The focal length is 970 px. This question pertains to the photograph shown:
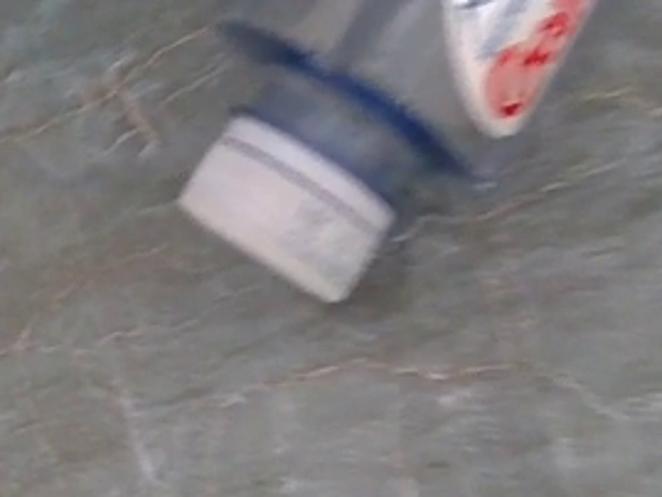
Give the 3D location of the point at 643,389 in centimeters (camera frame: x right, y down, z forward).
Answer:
(5.7, 2.6, 17.6)

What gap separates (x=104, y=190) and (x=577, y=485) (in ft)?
0.357

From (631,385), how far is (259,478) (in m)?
0.071

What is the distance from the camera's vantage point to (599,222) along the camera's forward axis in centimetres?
18.3

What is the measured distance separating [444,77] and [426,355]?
0.201 feet

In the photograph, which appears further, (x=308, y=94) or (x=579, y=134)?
(x=579, y=134)

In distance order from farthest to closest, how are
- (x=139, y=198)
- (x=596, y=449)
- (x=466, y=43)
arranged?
(x=139, y=198) > (x=596, y=449) > (x=466, y=43)

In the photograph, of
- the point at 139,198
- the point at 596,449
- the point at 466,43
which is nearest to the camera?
the point at 466,43

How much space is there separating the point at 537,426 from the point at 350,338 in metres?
0.038

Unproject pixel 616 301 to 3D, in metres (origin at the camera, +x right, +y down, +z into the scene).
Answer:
(0.053, 0.010, 0.180)

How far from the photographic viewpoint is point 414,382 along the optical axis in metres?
0.182

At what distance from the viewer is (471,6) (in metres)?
0.139

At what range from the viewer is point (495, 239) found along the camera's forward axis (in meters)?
0.185

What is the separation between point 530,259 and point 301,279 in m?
0.052

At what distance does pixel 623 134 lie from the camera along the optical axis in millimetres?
185

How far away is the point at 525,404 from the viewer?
179 millimetres

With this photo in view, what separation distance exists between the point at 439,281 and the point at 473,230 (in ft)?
0.039

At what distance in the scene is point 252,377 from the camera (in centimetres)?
18.7

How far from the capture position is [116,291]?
7.63 inches

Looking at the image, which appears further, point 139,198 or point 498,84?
point 139,198

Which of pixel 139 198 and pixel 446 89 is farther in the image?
pixel 139 198

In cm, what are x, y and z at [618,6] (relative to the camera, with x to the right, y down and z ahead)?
(5.5, -4.6, 19.0)

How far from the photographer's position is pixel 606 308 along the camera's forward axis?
180mm
